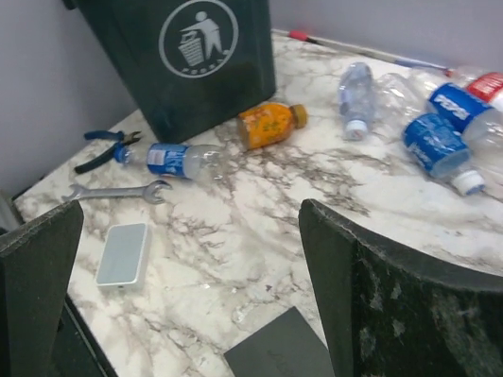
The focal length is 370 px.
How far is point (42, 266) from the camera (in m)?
0.11
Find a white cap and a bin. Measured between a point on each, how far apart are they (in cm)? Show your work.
White cap: pixel (468, 183), depth ≈ 46.6 cm
Bin: pixel (186, 40), depth ≈ 57.6 cm
Gap across the image ≈ 42.3 cm
Depth gap = 57.6 - 46.6 = 11.0 cm
Straight-line distance = sqrt(gap across the image^2 + depth gap^2) = sqrt(42.3^2 + 11.0^2) = 43.7 cm
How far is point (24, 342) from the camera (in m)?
0.10
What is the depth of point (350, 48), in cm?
78.6
